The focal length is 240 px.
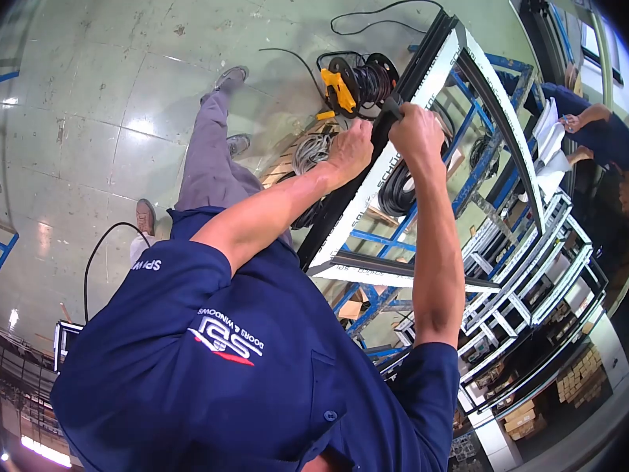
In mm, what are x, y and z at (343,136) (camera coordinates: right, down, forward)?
(56, -185, 423)

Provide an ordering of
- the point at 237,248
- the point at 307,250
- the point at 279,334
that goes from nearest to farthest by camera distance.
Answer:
the point at 279,334
the point at 237,248
the point at 307,250

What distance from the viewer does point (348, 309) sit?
224.0 centimetres

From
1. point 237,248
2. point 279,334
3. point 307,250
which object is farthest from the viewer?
point 307,250

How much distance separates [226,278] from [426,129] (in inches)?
12.76

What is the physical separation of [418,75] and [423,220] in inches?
12.27

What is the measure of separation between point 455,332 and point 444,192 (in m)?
0.19

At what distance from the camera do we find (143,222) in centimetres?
109.8

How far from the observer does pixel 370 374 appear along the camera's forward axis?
0.797 ft

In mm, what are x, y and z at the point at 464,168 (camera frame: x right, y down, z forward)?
(1311, -579, 1760)

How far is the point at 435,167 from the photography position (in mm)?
289

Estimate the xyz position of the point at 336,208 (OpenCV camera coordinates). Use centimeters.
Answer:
(4.8, -5.8, 51.9)

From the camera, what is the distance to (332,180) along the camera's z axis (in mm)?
403

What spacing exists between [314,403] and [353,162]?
37.7 cm

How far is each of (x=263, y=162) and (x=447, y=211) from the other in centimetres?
114.0

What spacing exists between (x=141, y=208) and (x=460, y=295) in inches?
56.85

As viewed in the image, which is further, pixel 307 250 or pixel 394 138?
pixel 307 250

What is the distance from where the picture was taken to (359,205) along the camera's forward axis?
523mm

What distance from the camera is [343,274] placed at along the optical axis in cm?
65.5

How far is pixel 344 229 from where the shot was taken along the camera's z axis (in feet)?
1.82

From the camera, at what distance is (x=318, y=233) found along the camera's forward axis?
1.844 feet
